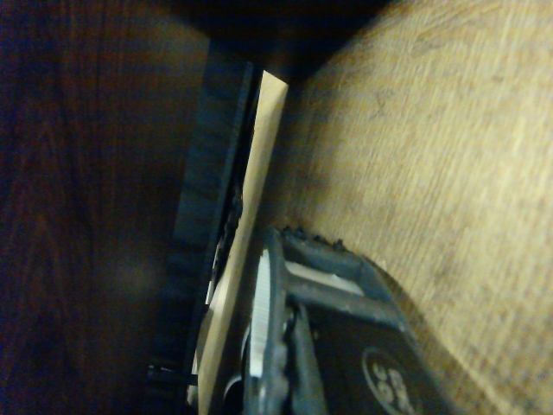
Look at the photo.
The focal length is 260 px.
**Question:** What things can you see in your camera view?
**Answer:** I can see a light brown wood-grain surface, a dark reddish-brown surface, a pale narrow strip, and a dark ridged part with a round emblem.

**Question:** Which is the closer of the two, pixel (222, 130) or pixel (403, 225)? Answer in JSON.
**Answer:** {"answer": "pixel (403, 225)"}

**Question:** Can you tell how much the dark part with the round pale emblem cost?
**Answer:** No, I can't tell its price from a photo.

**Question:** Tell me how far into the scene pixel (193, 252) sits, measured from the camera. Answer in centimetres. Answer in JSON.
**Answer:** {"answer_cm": 47.0}

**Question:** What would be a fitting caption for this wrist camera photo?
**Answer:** Dark gripper near a wood-grain surface

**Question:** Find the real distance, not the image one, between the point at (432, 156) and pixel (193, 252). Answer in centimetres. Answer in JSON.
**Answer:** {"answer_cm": 44.6}

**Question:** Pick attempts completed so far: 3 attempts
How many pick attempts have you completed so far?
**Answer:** I have completed 3 attempts so far.

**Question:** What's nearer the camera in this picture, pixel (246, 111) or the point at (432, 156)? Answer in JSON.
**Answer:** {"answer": "point at (432, 156)"}

